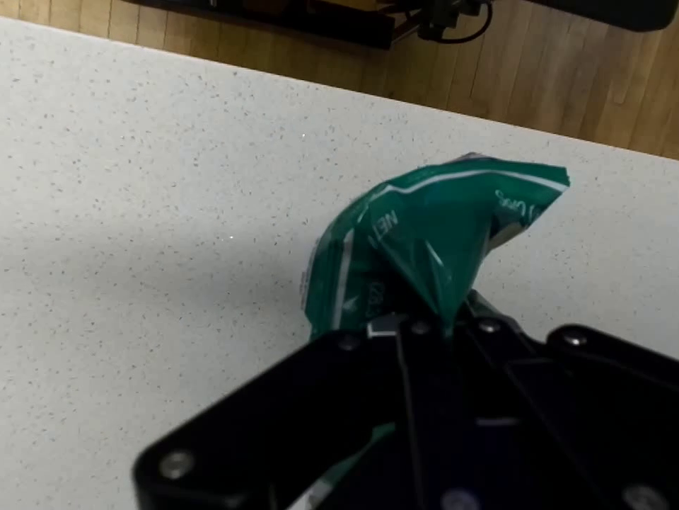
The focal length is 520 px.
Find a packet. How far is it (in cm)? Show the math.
Pixel: (433, 220)
Endpoints: (367, 192), (473, 281)
Apparent span = √((473 - 367)² + (281 - 192)²) = 138 px
Actual span ≈ 4.0 cm
Distance from the camera = focal length × actual span / apparent span = 520 × 4.0 / 138 = 15.1 cm
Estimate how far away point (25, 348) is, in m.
0.41
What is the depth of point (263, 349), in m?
0.46
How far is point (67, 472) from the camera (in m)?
0.44
